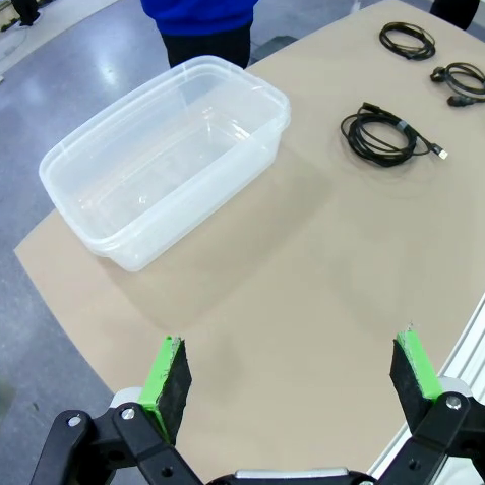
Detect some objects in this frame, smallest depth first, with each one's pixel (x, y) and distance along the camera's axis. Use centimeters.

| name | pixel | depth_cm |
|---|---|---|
| clear plastic bin | [138, 176] | 54.1 |
| black coiled cable | [368, 147] | 60.1 |
| black coiled cable | [424, 52] | 75.8 |

